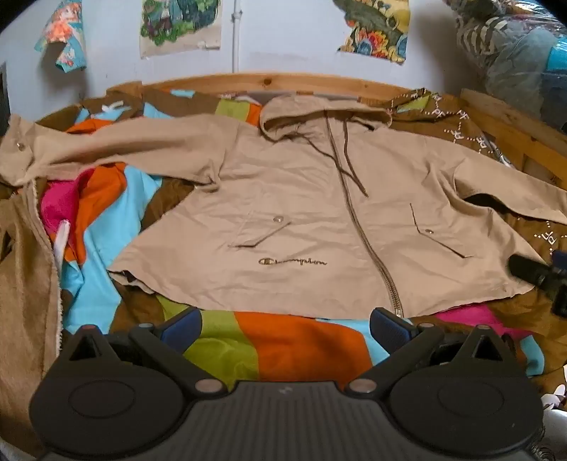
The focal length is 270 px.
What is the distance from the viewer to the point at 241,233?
37.1 centimetres

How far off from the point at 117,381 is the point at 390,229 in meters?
0.39

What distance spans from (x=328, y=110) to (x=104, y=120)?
0.51 meters

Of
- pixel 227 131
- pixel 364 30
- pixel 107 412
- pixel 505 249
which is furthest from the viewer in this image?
pixel 364 30

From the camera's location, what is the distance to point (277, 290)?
0.30m

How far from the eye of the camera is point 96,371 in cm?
5.4

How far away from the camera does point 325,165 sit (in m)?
0.47

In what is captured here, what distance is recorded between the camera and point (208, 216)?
390 mm

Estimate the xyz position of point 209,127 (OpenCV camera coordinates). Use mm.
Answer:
(-156, -240, 477)

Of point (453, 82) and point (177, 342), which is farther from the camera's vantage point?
point (453, 82)

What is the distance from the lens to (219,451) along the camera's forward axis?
3.8cm

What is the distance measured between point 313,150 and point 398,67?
20.64 inches

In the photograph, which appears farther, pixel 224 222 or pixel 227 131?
pixel 227 131

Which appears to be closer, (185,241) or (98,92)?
(185,241)

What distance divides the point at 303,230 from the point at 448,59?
0.86m

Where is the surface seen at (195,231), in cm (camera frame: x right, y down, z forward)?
(-13.3, -2.3, 36.7)

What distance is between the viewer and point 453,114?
581 mm

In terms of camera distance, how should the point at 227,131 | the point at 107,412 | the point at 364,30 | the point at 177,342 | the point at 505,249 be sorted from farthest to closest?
the point at 364,30, the point at 227,131, the point at 505,249, the point at 177,342, the point at 107,412

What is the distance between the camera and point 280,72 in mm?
696

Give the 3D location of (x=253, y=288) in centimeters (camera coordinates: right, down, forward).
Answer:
(-3.9, 4.8, 30.5)

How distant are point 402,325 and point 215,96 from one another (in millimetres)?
679

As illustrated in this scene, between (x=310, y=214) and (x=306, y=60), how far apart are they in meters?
0.60

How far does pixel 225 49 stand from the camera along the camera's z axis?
63.7 cm
